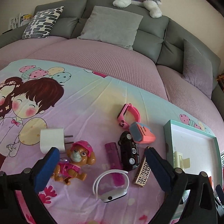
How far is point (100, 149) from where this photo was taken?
0.595ft

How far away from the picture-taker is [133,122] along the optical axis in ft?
0.61

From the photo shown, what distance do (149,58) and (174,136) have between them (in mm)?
742

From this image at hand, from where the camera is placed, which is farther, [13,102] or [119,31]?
[119,31]

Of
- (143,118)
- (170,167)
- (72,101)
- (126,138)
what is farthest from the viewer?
(143,118)

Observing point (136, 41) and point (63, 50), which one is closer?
point (63, 50)

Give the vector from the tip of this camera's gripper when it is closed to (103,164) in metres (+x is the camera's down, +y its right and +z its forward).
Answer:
(0.047, 0.000, 0.038)

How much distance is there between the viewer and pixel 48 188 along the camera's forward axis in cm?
11.0

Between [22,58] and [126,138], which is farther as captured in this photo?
[22,58]

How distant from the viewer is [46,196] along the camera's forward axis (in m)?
0.10

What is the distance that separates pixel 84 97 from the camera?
0.25 meters

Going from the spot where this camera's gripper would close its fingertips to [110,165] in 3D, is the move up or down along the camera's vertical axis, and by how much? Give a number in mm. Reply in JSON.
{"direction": "down", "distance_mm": 49}

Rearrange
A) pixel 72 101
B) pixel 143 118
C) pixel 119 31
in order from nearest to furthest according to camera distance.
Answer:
pixel 72 101 → pixel 143 118 → pixel 119 31

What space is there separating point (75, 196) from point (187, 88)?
28.35 inches

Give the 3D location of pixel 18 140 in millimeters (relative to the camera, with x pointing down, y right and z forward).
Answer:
(53, -178, 139)

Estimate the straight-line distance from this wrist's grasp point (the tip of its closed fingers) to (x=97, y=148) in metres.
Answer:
0.06

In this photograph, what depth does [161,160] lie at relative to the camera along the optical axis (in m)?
0.08

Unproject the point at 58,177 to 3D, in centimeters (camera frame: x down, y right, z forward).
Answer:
(9.1, -7.3, 11.2)

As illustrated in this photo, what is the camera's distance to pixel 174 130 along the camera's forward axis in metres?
0.26

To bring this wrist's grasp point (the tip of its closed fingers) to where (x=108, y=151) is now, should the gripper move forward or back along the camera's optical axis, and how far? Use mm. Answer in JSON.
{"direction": "forward", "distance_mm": 49}

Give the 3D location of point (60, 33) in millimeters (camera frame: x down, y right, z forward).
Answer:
(-756, -448, 703)

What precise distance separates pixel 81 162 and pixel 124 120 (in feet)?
0.39

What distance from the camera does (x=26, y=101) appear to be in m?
0.19

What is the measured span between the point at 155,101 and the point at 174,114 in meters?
0.08

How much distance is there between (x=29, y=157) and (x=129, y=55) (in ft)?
2.10

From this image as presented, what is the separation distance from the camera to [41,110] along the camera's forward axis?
0.19 metres

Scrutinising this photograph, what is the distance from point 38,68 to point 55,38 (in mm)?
627
